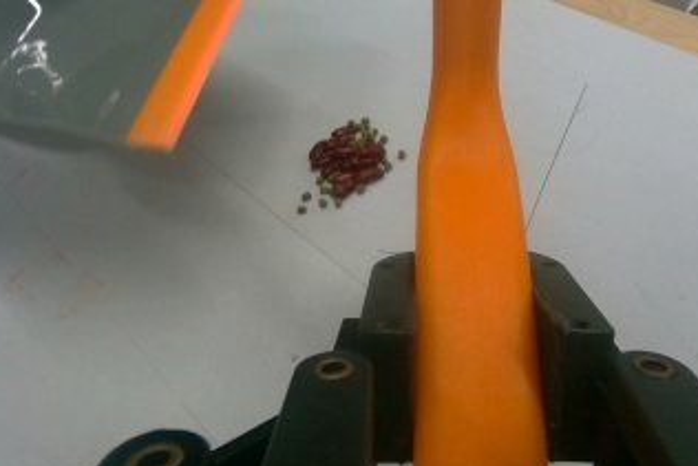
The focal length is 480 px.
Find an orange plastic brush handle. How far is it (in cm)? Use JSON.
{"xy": [482, 460], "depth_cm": 7.3}
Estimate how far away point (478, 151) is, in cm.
11.7
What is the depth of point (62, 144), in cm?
29.6
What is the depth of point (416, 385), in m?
0.082
